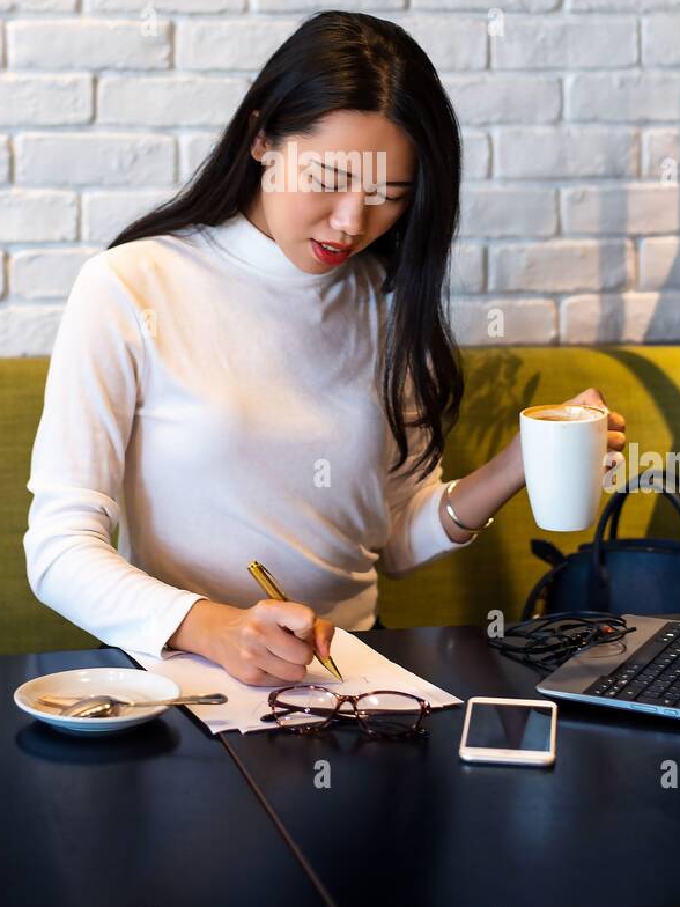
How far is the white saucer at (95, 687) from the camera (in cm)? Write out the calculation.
Edge pixels: (13, 697), (180, 697)
Physical size across the line of sight ≈ 13.9 cm
Size in the image = 180 - 13 = 167 px
Focal length ≈ 1590 px
Distance = focal length * physical size / size in the image = 1590 * 13.9 / 167 = 132.3 cm
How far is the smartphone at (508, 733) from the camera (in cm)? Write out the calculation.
Edge pixels: (461, 734), (557, 734)
Physical size across the line of sight ≈ 7.7 cm
Size in the image = 557 - 461 = 96 px
Distance = focal length * physical size / size in the image = 1590 * 7.7 / 96 = 127.5 cm
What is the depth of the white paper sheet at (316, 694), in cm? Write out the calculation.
Edge pixels: (136, 658), (461, 701)
Physical size across the line of sight ≈ 28.5 cm
Size in the image = sqrt((461 - 136)^2 + (701 - 658)^2) = 328 px
Distance = focal length * physical size / size in the image = 1590 * 28.5 / 328 = 138.2 cm
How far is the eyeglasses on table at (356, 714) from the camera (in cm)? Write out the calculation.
Edge pixels: (267, 706), (430, 714)
Physical size across the line of sight ≈ 13.3 cm
Size in the image = sqrt((430 - 267)^2 + (714 - 706)^2) = 163 px
Distance = focal length * physical size / size in the image = 1590 * 13.3 / 163 = 129.7 cm
